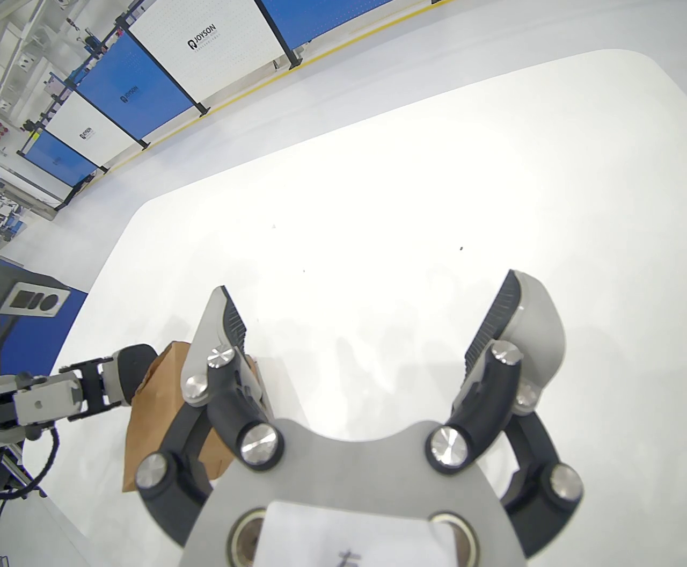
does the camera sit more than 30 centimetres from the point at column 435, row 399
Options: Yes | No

No

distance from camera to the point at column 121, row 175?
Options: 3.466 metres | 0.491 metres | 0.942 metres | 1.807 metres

3.466 metres

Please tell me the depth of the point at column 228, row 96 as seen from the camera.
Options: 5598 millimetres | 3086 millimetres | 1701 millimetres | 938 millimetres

3086 millimetres

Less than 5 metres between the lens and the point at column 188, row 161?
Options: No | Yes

Yes

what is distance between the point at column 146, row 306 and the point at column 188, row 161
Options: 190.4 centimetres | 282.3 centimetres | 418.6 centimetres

282.3 centimetres

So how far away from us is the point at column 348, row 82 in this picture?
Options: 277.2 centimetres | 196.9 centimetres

196.9 centimetres

